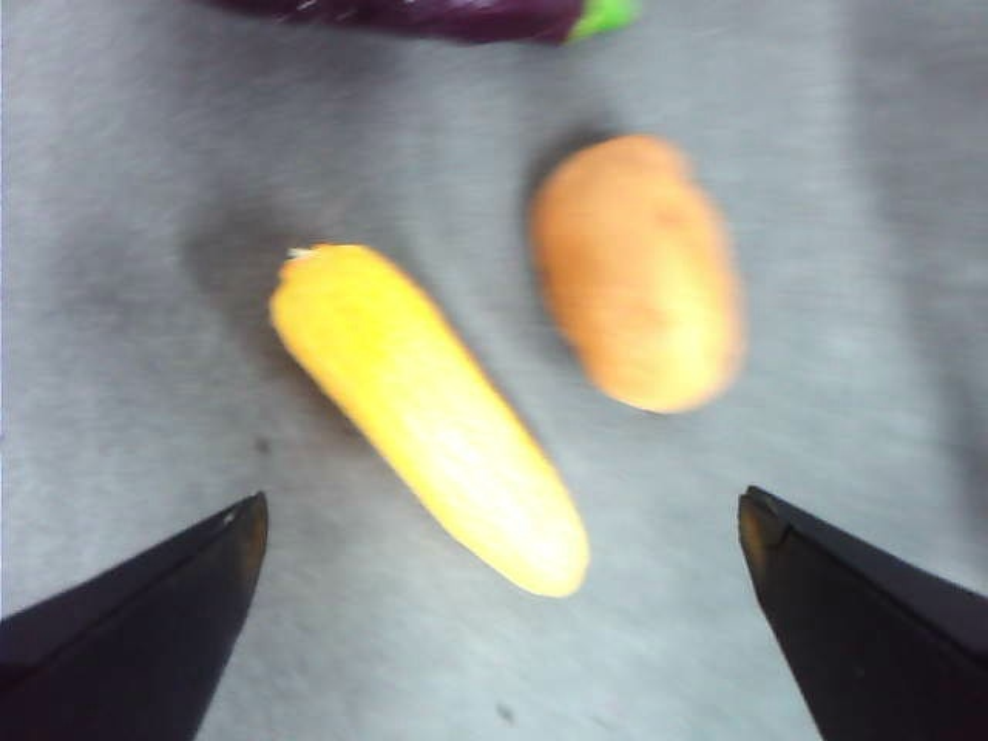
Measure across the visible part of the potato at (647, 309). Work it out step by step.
Physical size: about 9.4 cm
Endpoints: (601, 142), (676, 411)
Size in the image = sqrt((676 - 601)^2 + (411 - 142)^2) = 279 px
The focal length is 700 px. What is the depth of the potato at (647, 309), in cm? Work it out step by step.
Distance = focal length * physical size / size in the image = 700 * 9.4 / 279 = 23.6 cm
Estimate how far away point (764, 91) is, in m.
0.304
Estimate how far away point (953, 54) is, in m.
0.342
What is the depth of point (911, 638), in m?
0.087
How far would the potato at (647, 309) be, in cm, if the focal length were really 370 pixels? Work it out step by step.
Distance = focal length * physical size / size in the image = 370 * 9.4 / 279 = 12.5 cm
